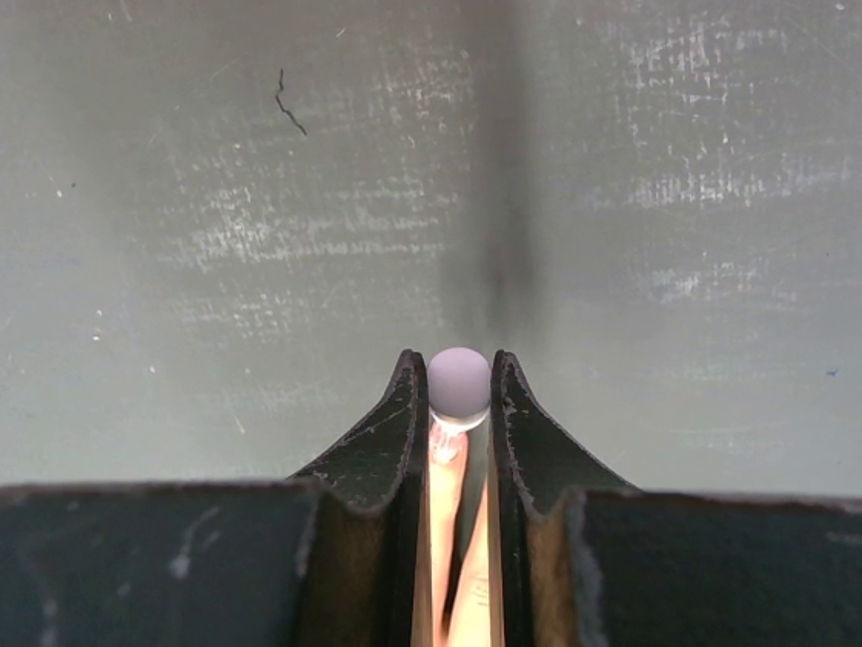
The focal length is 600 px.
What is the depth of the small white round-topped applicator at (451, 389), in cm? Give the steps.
Real span ≈ 1.1 cm
Edges: (429, 389), (489, 389)
Apparent span = 489 - 429 = 60 px
Distance from the camera = focal length × real span / apparent span = 600 × 1.1 / 60 = 11.0 cm
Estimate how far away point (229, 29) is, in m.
0.15
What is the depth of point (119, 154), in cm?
16.4
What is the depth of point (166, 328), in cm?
18.7
